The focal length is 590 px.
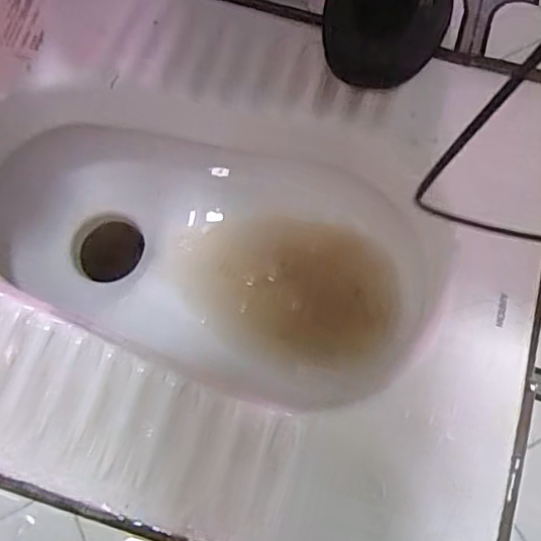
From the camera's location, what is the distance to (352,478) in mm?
425

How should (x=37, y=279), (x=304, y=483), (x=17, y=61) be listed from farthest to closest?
(x=37, y=279)
(x=17, y=61)
(x=304, y=483)

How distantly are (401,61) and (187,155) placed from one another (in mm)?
247

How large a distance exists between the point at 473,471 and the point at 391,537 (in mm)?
75

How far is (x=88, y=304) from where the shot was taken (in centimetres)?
67.2

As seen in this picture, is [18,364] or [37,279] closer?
[18,364]

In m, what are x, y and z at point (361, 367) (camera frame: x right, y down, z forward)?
(0.085, 0.088, 0.552)

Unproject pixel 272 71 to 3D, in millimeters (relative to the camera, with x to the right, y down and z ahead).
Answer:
(2, -183, 534)

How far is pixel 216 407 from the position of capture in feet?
1.464

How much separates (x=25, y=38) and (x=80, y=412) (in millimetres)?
343

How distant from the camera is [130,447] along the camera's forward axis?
1.425 ft

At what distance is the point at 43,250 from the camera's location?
64.3cm

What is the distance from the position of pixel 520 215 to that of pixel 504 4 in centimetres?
21.1

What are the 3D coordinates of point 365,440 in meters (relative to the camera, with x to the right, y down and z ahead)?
(0.069, 0.122, 0.435)

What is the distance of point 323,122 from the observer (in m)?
0.522

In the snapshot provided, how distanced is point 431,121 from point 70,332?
0.350 metres

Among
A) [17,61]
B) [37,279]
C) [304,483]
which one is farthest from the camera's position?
[37,279]

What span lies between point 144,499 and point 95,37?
0.399 meters

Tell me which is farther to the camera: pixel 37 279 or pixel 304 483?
pixel 37 279

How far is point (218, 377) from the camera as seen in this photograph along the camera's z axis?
1.504 feet

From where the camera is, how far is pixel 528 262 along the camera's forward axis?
18.68 inches

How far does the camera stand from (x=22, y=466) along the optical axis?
0.427m
